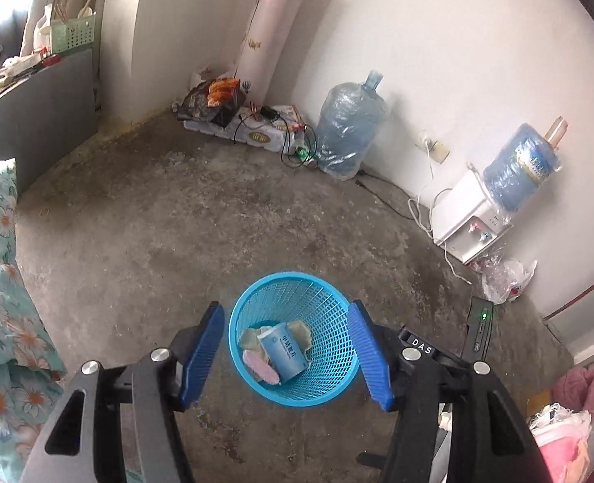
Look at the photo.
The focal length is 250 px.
Depth-wise, the round blue plastic lattice wastebasket at x=292, y=340 or the surface at x=374, y=104: which comes first?
=> Of the surface at x=374, y=104 and the round blue plastic lattice wastebasket at x=292, y=340, the one nearer the lens is the round blue plastic lattice wastebasket at x=292, y=340.
Given 48 cm, is the surface at x=296, y=38 nearer the camera than that? Write 1 for yes and 0 for no.
=> 0
Given 100 cm, is the surface at x=183, y=417 nearer the camera than that? Write 1 for yes and 0 for no.
=> 1
What's the as-the-crow-flies distance from the surface at x=296, y=38 to the round blue plastic lattice wastebasket at x=292, y=340 in cm?
=> As the crow flies, the surface at x=296, y=38 to the round blue plastic lattice wastebasket at x=292, y=340 is 123.3 cm.
Report the point-to-point distance between the surface at x=183, y=417 and the surface at x=131, y=87. I need it in cm.
=> Measured point to point, the surface at x=183, y=417 and the surface at x=131, y=87 are 113.7 cm apart.
The surface at x=88, y=143 vs the surface at x=112, y=285: is the first one farther from the camera? Write 1 for yes and 0 for no.
=> 1
